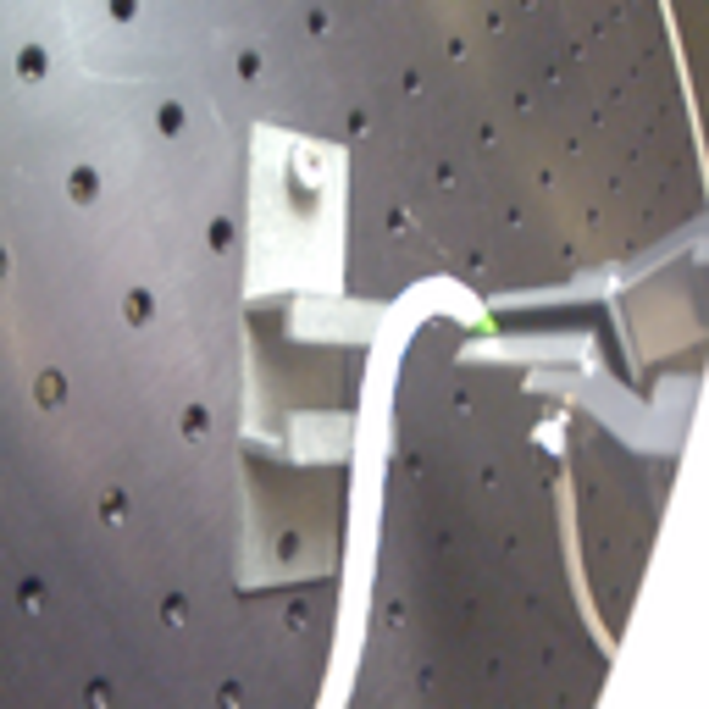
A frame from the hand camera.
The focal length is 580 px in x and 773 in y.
[request] Say the depth of pixel (423, 119).
(1) 177 mm (2) 106 mm
[reply] 1
[request] Say the depth of pixel (168, 47).
(1) 24 mm (2) 129 mm (3) 73 mm (4) 41 mm
[reply] 2
[request] Say the depth of pixel (451, 357).
(1) 262 mm (2) 370 mm (3) 524 mm (4) 185 mm
[reply] 4
[request] Say the depth of pixel (545, 285).
(1) 399 mm (2) 215 mm (3) 742 mm
[reply] 2
[request] Say the depth of pixel (672, 119).
(1) 293 mm (2) 531 mm
[reply] 1
[request] Say the depth of pixel (47, 290).
(1) 114 mm (2) 216 mm
[reply] 1
[request] Distance of pixel (551, 684) from the lens?
(1) 157 mm (2) 225 mm
[reply] 2
[request] Estimate the true distance between pixel (423, 119) and pixel (672, 119).
(1) 102 mm (2) 203 mm
[reply] 2
